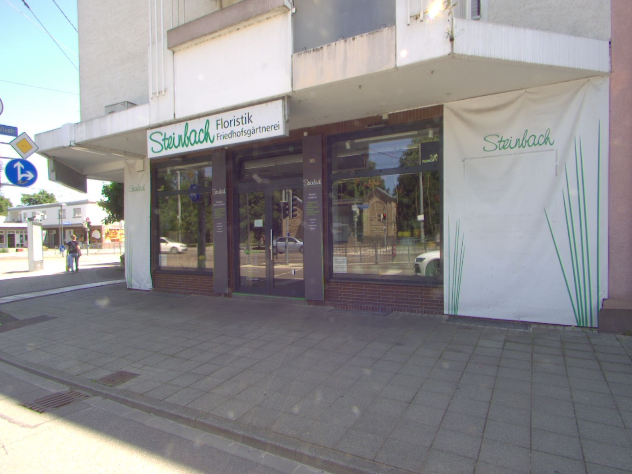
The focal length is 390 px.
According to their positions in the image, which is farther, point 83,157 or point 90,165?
point 90,165

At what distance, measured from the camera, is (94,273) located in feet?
49.5

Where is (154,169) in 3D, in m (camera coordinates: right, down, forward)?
(-4.07, -1.63, 9.72)

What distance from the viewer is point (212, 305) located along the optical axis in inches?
307

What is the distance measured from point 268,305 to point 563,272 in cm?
489

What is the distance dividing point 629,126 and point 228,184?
6767 mm

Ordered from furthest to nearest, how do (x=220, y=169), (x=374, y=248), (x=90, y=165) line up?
1. (x=90, y=165)
2. (x=220, y=169)
3. (x=374, y=248)

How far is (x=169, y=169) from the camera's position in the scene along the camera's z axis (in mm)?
9827

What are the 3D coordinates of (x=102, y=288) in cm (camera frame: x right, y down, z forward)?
(-595, 138, 1067)

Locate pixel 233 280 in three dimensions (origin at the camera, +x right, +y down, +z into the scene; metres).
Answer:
(-1.81, 0.90, 8.50)

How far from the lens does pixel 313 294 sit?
291 inches

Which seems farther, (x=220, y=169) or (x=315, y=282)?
(x=220, y=169)

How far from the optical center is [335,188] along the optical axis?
7.73 metres

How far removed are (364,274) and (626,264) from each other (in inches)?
146

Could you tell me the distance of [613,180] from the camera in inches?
211

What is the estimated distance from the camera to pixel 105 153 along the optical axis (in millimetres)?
9016

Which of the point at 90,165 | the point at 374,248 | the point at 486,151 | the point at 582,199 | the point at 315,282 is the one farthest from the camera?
the point at 90,165

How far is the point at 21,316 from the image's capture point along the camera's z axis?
7569 mm

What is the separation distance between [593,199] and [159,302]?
7804 mm

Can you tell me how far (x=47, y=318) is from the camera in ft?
23.7

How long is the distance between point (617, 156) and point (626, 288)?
5.42ft

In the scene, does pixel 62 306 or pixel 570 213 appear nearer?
pixel 570 213

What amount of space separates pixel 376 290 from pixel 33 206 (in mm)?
74517
